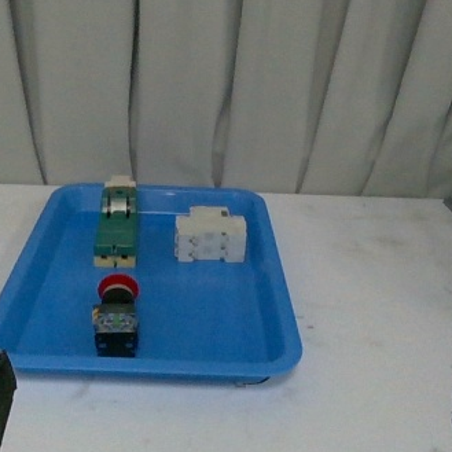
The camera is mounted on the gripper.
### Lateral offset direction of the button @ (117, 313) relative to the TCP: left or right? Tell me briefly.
Left.

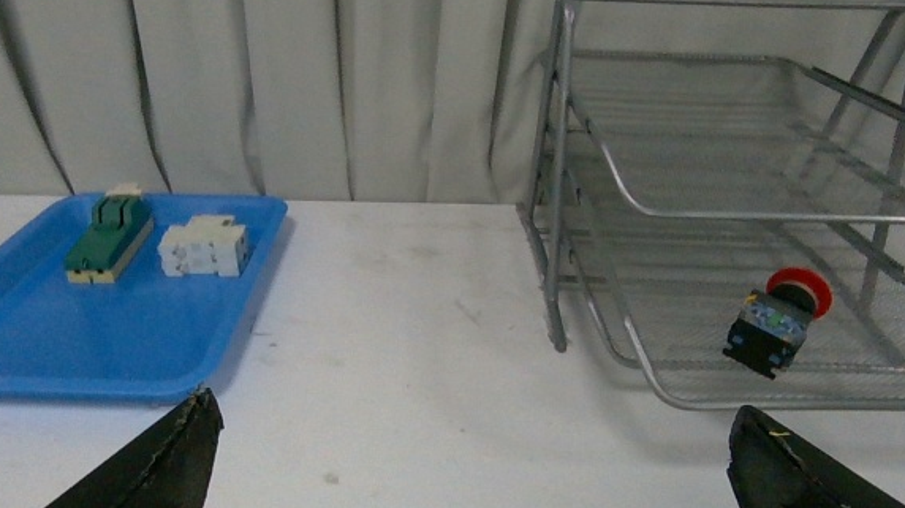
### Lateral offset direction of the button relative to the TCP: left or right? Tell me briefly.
Right.

